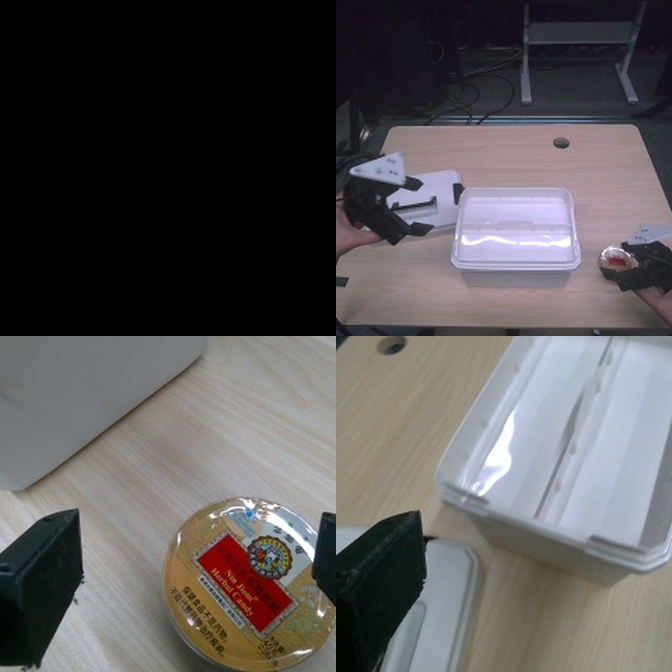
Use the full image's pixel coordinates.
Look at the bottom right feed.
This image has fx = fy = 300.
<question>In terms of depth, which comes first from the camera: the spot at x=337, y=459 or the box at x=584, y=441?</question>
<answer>The box at x=584, y=441 is closer to the camera.</answer>
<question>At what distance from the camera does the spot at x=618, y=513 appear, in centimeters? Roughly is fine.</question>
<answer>31cm.</answer>
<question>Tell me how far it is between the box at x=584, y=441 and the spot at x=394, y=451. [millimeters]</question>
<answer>253mm</answer>
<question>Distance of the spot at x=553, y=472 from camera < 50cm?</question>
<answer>Yes</answer>
